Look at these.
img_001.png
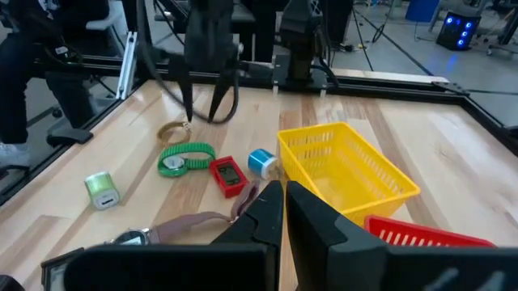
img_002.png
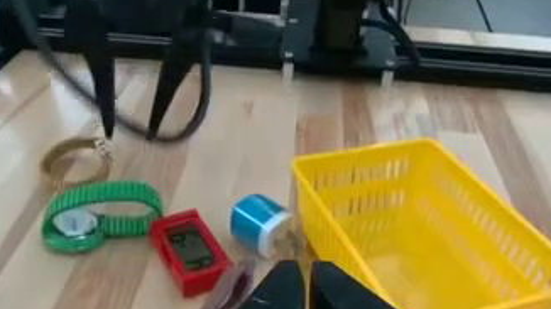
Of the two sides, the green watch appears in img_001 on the left.
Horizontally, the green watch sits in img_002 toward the left.
